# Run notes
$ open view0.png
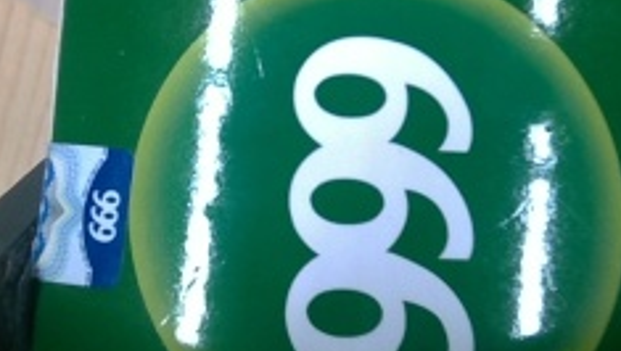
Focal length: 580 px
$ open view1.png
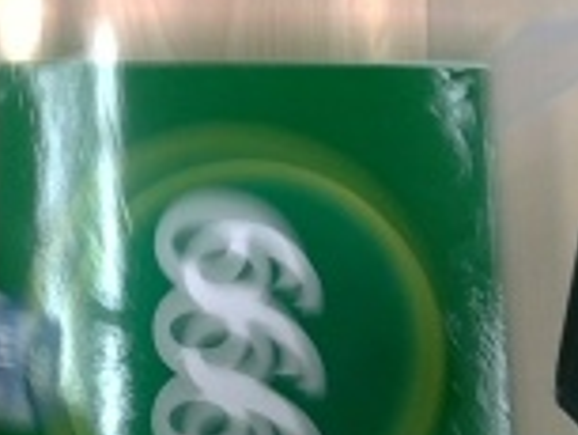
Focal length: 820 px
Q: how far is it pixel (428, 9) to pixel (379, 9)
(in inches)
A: 0.5 inches
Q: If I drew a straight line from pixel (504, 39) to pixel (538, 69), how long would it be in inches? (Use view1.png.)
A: 0.4 inches
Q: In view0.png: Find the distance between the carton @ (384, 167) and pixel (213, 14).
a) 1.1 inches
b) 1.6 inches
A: a
